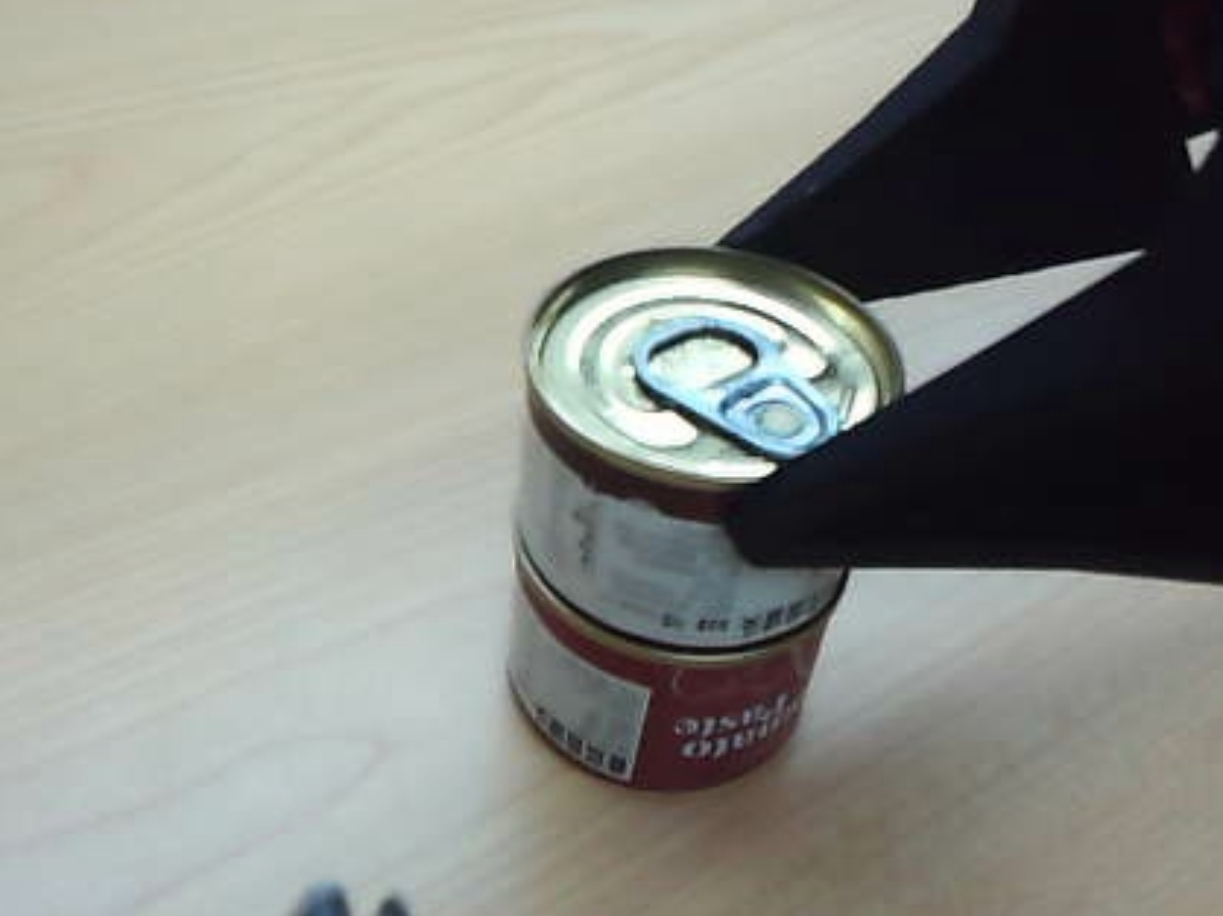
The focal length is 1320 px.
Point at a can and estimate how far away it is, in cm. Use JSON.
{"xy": [686, 367], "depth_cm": 18.9}
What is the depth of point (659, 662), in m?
0.198
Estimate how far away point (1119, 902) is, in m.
0.211
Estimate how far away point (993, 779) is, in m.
0.227
